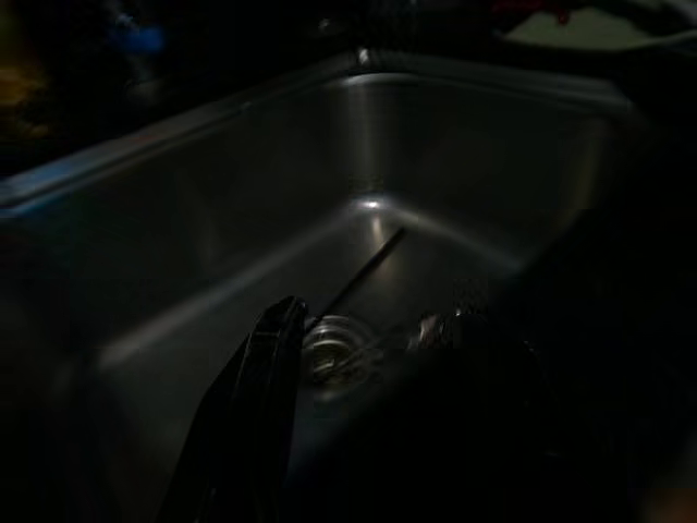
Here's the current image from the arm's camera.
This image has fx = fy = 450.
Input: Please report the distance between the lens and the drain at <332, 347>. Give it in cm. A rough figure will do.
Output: Relative to the camera, the drain at <332, 347> sits at a depth of 48 cm.
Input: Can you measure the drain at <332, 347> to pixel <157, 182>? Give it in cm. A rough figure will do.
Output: Measured in 3D, the distance from the drain at <332, 347> to pixel <157, 182> is 25 cm.
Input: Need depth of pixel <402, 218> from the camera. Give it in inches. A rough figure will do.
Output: Looking through the camera, pixel <402, 218> is about 23 in away.
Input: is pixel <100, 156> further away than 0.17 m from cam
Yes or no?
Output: yes
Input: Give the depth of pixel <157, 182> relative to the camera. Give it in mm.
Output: Pixel <157, 182> sits 441 mm from the camera.
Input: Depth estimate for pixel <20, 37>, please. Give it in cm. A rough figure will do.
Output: Looking through the camera, pixel <20, 37> is about 39 cm away.
